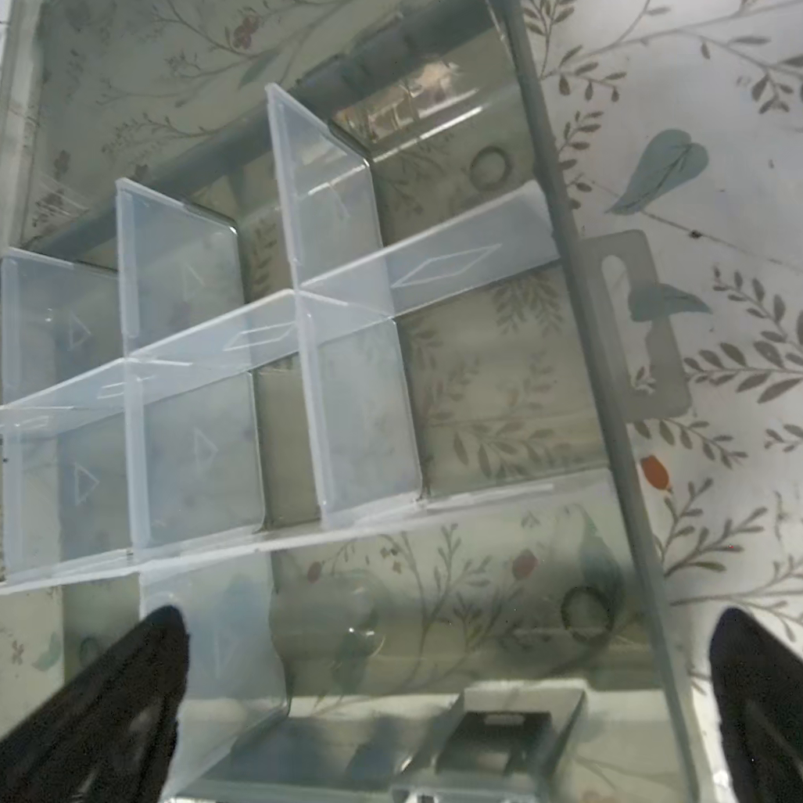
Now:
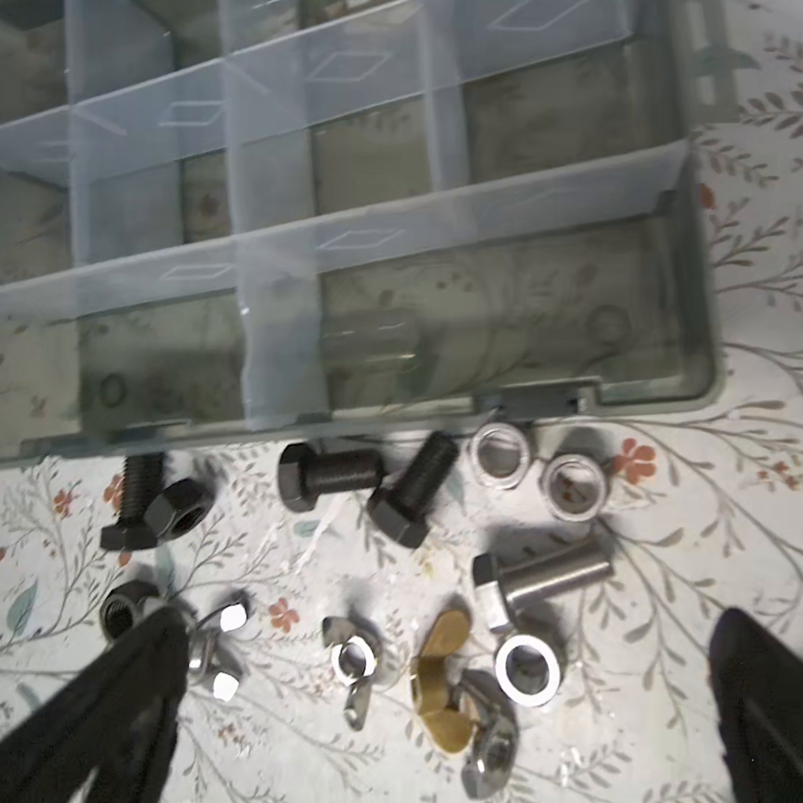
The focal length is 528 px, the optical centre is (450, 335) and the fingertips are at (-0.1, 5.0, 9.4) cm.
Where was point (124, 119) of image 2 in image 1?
[63, 402]
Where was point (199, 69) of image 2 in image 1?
[109, 360]
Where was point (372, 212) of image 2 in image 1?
[248, 538]
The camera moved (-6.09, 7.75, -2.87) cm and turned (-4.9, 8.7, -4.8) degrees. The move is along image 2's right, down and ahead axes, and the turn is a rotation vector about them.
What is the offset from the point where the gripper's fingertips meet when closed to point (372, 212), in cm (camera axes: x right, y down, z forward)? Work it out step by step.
Same point in image 1: (248, 538)
Lens distortion: small
Without the rotation = (248, 538) rotated by (4.9, -8.7, 4.8) degrees = (141, 479)
Parallax in y = 479 - 212 = 267 px
Pixels from centre = 479 - 335 = 144 px
Depth = (focal length * move down - pixels from centre * move ahead) / parallax = (528 * 7.75 - 144 * (-2.87)) / 267 = (4092 - (-413.28)) / 267 = 4505.28 / 267 = 16.9 cm
Right of the camera ≈ -2.5 cm
Down from the camera ≈ -3.7 cm
Offset = (right, down, depth) - fingertips = (-2.5, -3.7, 16.9) - (-0.1, 5.0, 9.4) = (-2.4, -8.7, 7.5) cm
Would closing now pinch that exact spot? no
